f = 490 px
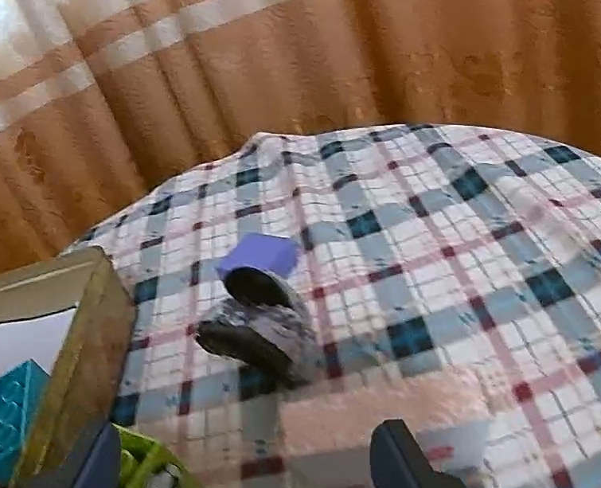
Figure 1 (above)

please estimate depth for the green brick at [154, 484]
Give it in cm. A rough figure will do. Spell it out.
Seventeen centimetres.
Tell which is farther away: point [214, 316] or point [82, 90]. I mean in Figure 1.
Point [82, 90].
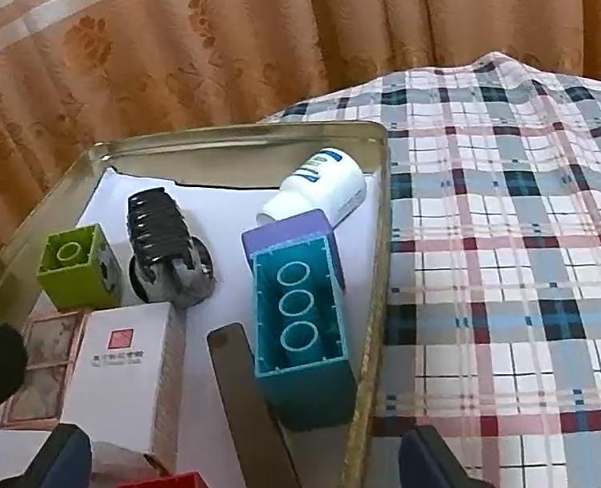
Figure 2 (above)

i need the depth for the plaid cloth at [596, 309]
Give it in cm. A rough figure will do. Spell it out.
Twenty-one centimetres.
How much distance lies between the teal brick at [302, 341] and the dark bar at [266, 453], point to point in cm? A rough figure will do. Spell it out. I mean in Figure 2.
Four centimetres.
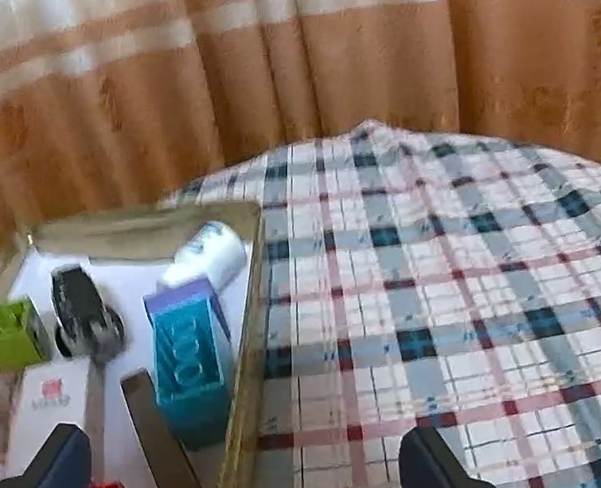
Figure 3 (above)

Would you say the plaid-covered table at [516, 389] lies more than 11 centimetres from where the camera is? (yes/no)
Yes.
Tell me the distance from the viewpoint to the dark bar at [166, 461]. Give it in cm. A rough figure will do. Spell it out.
Nineteen centimetres.
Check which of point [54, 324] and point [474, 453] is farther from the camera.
Point [54, 324].
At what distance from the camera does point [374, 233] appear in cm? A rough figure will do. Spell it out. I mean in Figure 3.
Thirty-six centimetres.
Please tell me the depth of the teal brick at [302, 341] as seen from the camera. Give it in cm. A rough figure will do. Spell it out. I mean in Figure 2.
Seventeen centimetres.
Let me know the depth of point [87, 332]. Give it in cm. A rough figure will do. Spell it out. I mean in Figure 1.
Twenty-five centimetres.
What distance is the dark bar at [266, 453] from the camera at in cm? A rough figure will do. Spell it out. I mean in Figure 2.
Fifteen centimetres.
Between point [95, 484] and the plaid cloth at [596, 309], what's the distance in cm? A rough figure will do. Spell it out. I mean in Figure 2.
Twenty-four centimetres.
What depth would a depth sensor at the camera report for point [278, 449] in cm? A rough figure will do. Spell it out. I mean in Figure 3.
Twenty-three centimetres.
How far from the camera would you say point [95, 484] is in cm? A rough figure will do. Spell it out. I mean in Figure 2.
Seventeen centimetres.
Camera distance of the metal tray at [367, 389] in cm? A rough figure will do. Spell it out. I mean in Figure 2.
Fourteen centimetres.
